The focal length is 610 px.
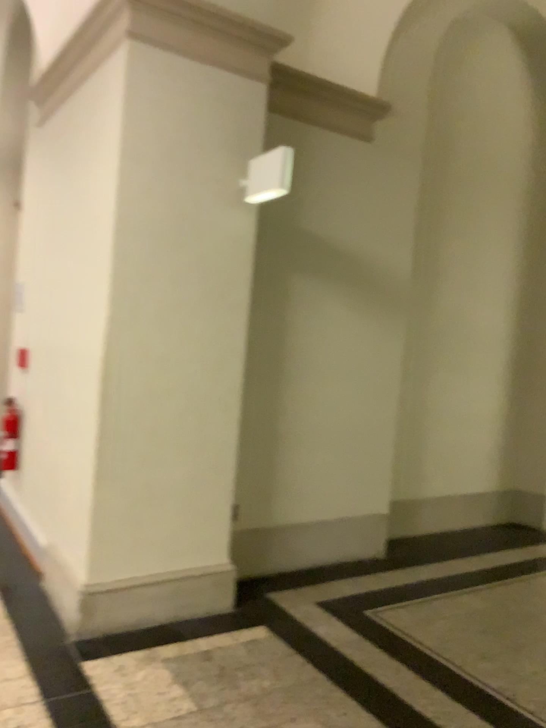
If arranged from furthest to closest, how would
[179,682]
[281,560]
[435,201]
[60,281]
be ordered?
[435,201] → [281,560] → [60,281] → [179,682]

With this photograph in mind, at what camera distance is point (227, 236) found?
10.4ft

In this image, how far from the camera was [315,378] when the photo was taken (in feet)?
12.9

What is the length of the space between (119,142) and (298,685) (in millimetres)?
2545

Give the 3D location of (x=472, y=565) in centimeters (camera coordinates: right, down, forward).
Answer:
(132, 137, 411)

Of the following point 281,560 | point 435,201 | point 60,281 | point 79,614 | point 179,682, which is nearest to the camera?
point 179,682

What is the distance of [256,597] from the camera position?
11.3 ft

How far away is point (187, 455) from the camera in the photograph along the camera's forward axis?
3.15 meters

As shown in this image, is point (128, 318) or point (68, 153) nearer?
point (128, 318)

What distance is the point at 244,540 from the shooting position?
3773mm

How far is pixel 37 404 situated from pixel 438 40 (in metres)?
3.74

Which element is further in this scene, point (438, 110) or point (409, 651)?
point (438, 110)

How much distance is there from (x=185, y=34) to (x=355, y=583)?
3.17 metres

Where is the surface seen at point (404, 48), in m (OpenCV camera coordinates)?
(0.87, -2.11, 4.13)

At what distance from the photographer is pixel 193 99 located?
2.99 m

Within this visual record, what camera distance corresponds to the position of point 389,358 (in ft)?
14.1

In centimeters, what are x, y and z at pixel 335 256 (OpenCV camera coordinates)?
(40, -68, 395)

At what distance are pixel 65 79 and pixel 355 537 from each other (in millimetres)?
3557

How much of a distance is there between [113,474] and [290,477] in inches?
51.9

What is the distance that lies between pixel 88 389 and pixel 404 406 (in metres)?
2.59

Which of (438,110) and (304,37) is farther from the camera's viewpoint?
(438,110)

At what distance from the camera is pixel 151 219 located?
2.93m

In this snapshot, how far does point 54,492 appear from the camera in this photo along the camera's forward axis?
347cm
